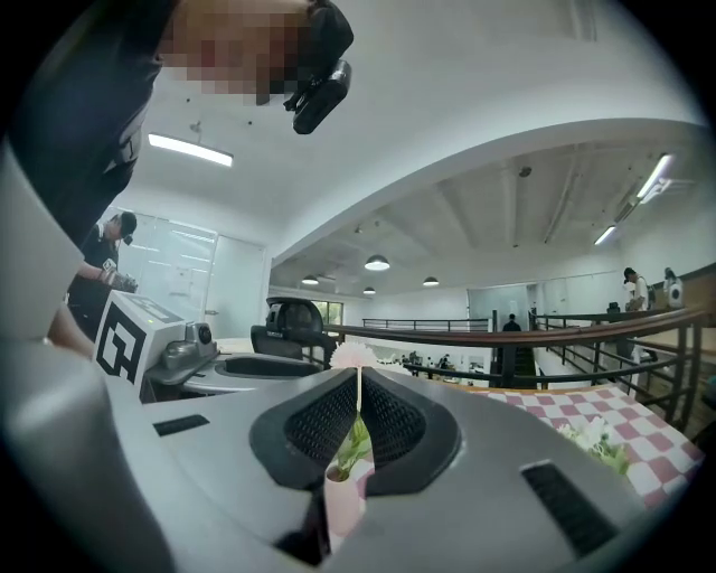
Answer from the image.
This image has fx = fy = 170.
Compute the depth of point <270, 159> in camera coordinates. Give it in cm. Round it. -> 242 cm.
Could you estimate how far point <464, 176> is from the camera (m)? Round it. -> 2.59 m.
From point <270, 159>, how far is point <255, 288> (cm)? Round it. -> 239 cm.
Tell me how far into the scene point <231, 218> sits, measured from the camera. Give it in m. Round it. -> 2.66 m.
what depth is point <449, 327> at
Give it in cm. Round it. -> 596 cm.
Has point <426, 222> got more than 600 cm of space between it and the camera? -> No.
